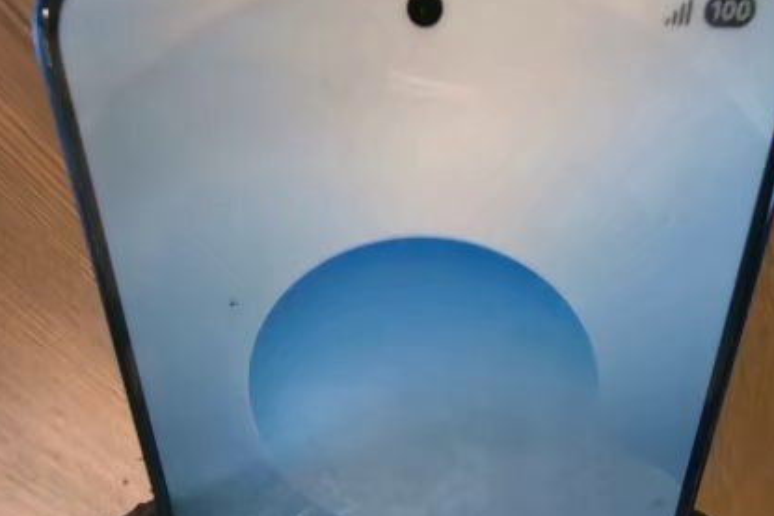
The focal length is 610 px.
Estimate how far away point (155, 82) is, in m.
0.063
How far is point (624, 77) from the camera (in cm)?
6.1
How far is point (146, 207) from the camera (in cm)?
6.8
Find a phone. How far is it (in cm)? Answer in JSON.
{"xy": [427, 187], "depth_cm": 6.7}
